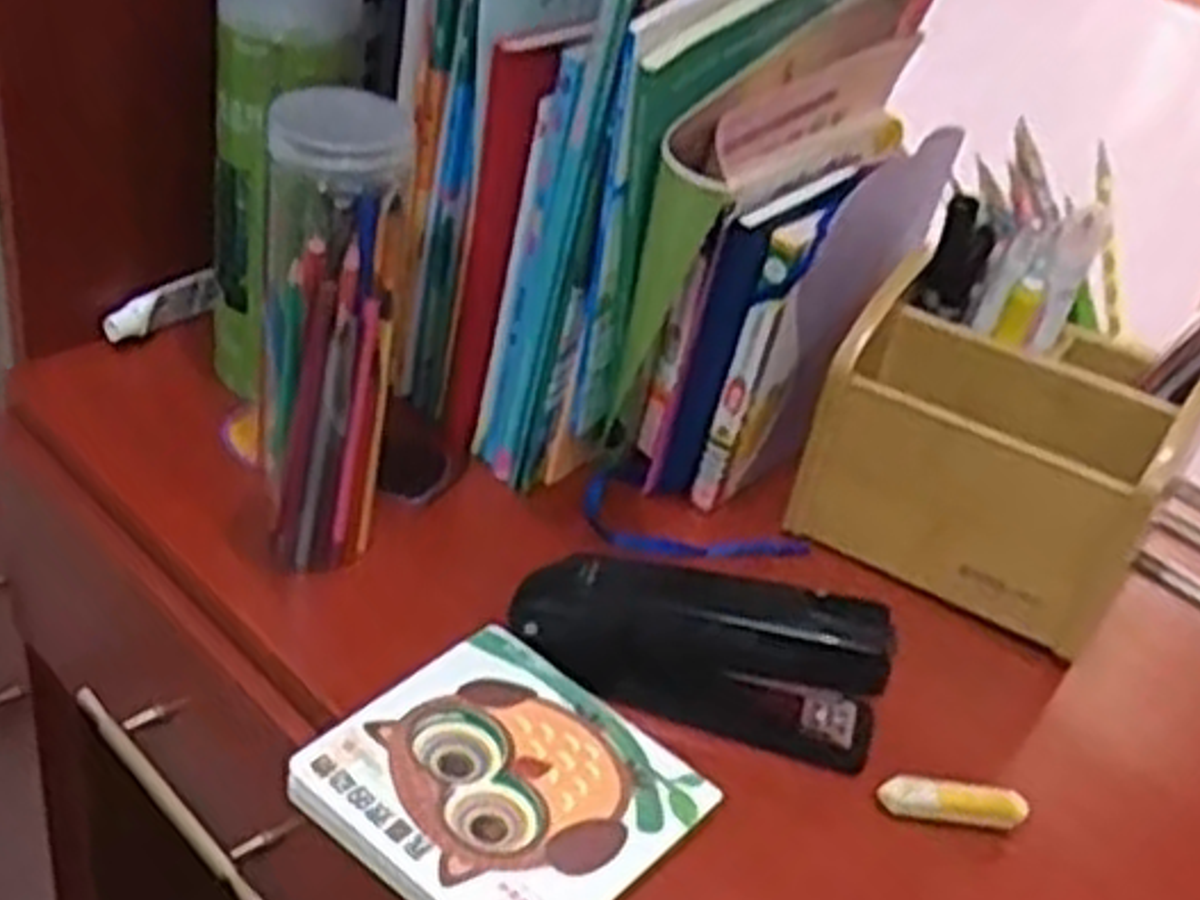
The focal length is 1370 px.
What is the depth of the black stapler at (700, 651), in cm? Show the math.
Edges: (514, 593), (881, 694)
Physical size ≈ 15.7 cm
Size in the image = √((881 − 514)² + (694 − 593)²) = 381 px
Distance from the camera = focal length × physical size ÷ size in the image = 1370 × 15.7 ÷ 381 = 56.5 cm
